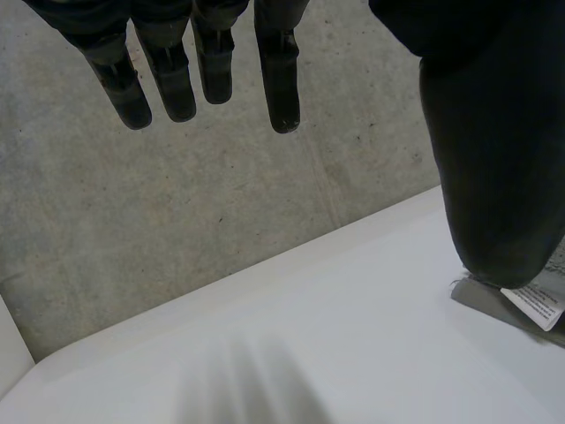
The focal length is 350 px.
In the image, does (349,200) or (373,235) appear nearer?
(373,235)

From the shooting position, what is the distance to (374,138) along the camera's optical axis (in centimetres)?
69.0

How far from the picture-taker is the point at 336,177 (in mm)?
674

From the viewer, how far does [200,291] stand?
1.931 ft

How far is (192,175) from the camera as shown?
60.6 cm

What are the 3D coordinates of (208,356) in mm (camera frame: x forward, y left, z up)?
(349, 75, -143)

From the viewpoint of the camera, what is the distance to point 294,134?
2.127 feet

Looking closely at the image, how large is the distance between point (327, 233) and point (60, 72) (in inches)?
20.76

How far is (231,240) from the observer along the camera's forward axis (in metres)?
0.628

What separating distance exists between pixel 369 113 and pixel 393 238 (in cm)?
29.7

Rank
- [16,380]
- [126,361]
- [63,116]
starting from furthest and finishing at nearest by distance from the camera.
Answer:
[63,116] → [16,380] → [126,361]

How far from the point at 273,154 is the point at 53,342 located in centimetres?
48.7

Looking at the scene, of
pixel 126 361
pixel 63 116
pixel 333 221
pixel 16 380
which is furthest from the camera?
pixel 333 221

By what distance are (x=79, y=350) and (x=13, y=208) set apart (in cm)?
24.5

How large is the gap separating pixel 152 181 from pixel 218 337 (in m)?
0.320

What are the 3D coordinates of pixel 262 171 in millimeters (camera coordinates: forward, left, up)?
(636, 38, 79)

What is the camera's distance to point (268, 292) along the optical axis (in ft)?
1.530

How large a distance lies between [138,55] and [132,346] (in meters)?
0.459

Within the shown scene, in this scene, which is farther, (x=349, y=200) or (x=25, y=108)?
(x=349, y=200)

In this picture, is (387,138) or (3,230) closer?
(3,230)

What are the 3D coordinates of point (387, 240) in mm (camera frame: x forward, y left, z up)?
(500, -150, -37)

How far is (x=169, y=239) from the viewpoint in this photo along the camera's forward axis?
0.601 meters

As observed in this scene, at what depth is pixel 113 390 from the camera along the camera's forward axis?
35.0 centimetres
